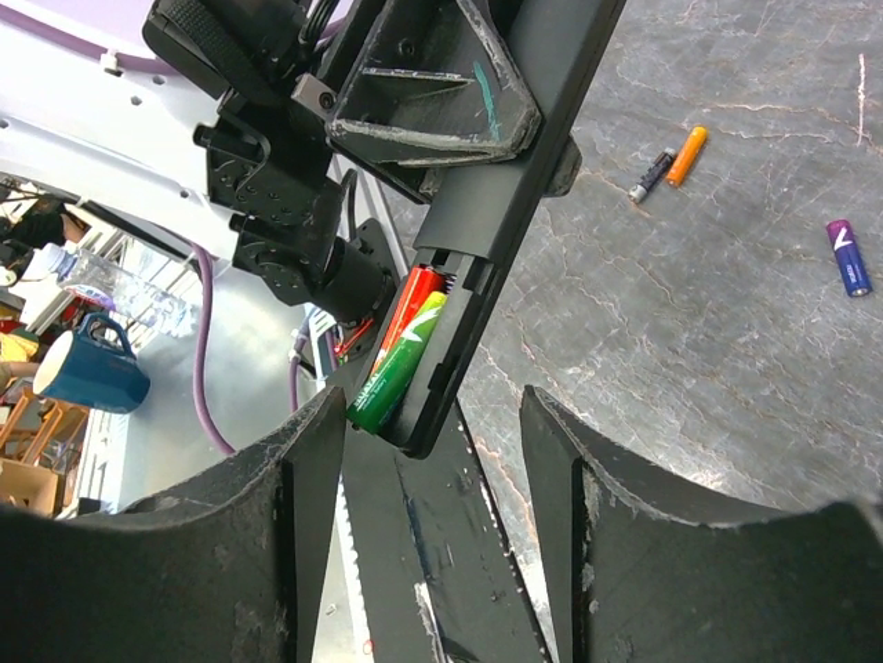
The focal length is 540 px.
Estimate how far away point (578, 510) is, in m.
0.089
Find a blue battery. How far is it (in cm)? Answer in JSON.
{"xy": [842, 235], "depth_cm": 27.9}
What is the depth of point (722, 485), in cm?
27.2
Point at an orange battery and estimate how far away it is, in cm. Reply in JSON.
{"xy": [697, 137], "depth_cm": 36.0}
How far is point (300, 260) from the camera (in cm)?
39.9
